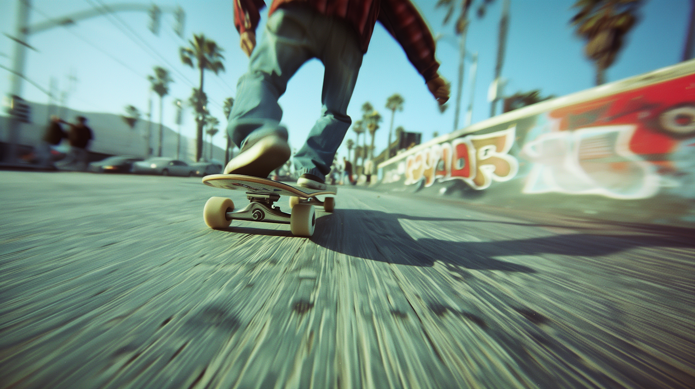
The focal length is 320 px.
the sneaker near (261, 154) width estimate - 0.089 m
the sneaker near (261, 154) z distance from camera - 0.643 m
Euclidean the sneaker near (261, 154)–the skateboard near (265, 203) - 0.156 m
